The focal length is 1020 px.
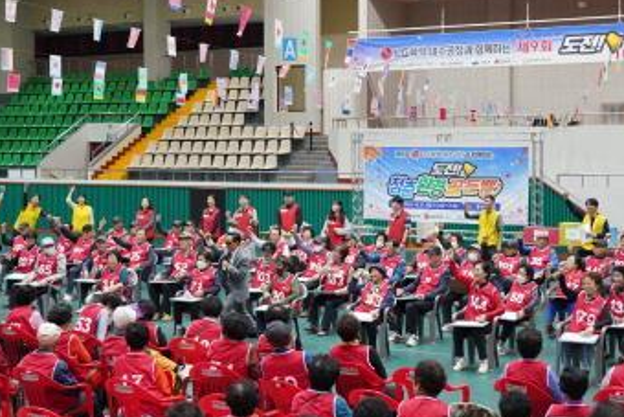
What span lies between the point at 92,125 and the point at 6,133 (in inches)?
143

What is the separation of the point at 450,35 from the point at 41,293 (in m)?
14.6

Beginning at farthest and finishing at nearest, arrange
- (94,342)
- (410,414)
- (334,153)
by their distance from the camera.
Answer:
(334,153) → (94,342) → (410,414)

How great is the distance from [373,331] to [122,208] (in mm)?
17822

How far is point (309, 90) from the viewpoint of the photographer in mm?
33296

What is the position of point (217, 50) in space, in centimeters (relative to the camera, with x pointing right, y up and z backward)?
(-370, 619, -4011)

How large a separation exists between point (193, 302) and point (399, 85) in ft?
60.6

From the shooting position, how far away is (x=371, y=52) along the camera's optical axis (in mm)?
28231

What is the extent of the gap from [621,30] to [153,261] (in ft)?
43.8

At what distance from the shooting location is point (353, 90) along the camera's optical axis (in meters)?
31.2

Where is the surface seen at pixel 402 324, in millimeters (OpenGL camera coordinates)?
(1367, -1736, -15421)

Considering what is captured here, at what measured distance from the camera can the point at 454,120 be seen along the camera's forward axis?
31579 millimetres

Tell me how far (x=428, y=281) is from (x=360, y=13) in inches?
712

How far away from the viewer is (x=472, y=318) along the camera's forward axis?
12752 millimetres

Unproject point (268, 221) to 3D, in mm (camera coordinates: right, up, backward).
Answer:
(-1185, -351, -28329)

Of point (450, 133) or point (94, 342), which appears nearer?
point (94, 342)

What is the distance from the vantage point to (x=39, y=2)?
42.7 meters

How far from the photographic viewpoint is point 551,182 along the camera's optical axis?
82.0 feet

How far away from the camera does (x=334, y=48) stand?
37094 millimetres

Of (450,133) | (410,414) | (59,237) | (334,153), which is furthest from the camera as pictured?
(334,153)

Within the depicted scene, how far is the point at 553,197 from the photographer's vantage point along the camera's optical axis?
2470 centimetres

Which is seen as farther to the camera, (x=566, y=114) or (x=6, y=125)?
(x=6, y=125)

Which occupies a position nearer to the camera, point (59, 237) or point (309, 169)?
point (59, 237)
